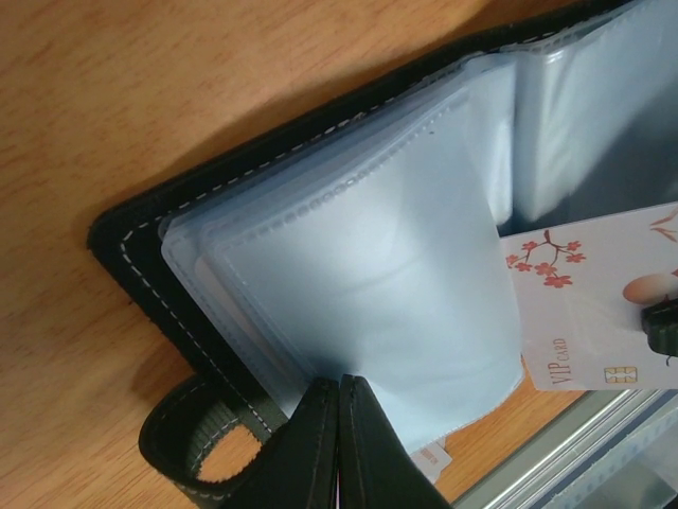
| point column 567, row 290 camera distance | 11cm. |
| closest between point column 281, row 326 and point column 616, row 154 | Point column 281, row 326. |
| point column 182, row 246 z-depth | 7cm. |
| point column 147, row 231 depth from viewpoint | 7cm. |
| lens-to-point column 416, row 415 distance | 11cm. |
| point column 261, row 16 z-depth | 6cm. |
